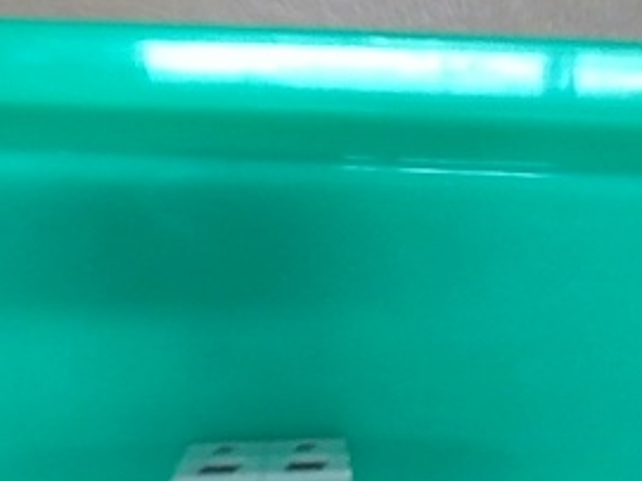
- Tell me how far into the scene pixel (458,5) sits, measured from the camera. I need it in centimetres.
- roughly 19.1 cm
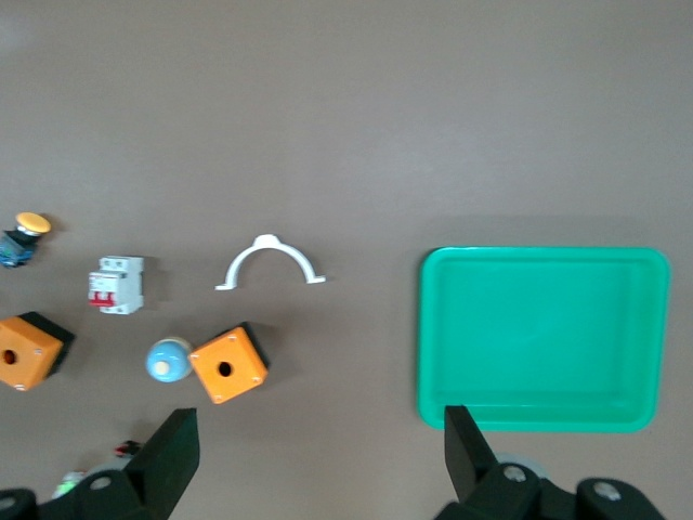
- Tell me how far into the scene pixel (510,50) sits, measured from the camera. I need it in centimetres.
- roughly 55.1 cm
